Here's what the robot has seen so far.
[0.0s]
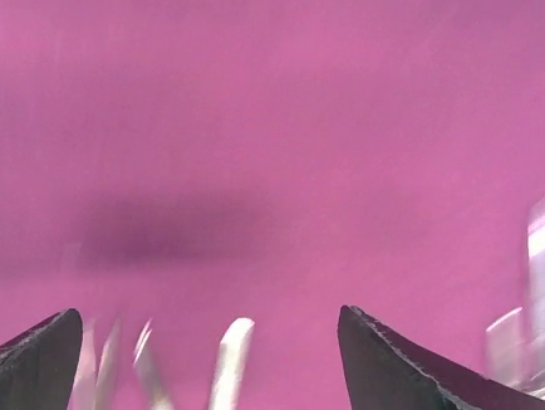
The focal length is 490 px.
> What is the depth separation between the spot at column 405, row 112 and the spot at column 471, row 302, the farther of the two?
My estimate is 3.5 cm.
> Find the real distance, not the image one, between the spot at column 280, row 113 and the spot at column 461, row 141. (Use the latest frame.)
They're about 8.0 cm apart.
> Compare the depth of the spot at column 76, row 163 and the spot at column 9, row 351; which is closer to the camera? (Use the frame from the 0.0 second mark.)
The spot at column 9, row 351 is nearer.
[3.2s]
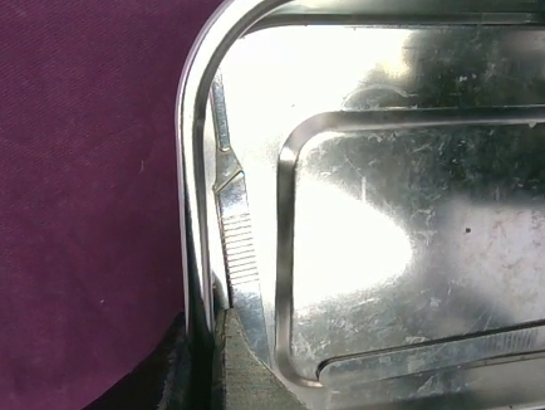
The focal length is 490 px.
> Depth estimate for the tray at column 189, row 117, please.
Roughly 11.1 cm from the viewpoint.
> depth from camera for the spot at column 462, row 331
Approximately 17.0 cm.
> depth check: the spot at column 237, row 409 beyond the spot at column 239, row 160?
No.
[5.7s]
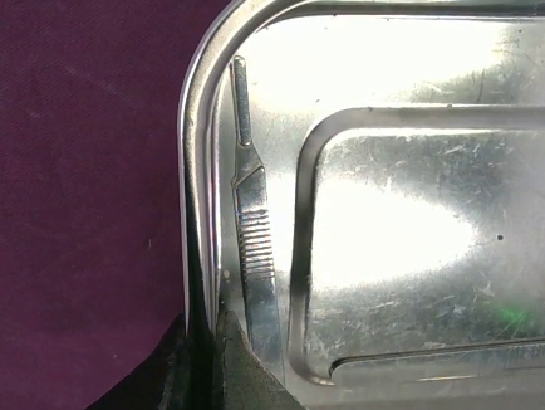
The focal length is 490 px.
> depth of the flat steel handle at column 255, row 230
Maybe 14.7 cm.
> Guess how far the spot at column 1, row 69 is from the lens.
12.2 cm from the camera.
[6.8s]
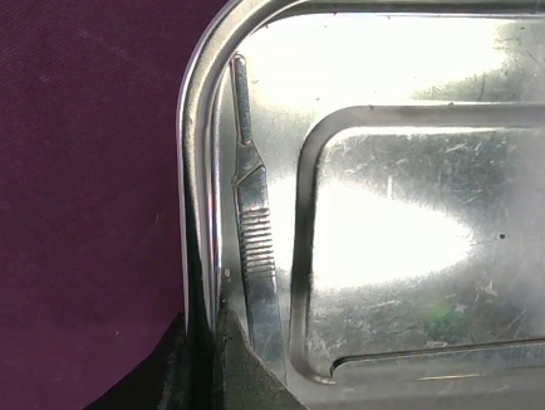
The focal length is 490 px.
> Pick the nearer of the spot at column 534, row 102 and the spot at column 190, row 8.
The spot at column 190, row 8, by the look of it.
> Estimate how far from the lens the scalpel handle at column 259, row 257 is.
Its depth is about 15.1 cm.
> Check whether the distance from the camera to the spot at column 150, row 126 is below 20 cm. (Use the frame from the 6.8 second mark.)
Yes.
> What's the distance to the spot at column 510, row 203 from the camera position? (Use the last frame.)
About 16.0 cm.
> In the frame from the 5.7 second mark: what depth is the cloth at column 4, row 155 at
Looks like 12.9 cm.
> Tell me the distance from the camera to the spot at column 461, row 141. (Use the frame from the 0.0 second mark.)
It's about 21.4 cm away.
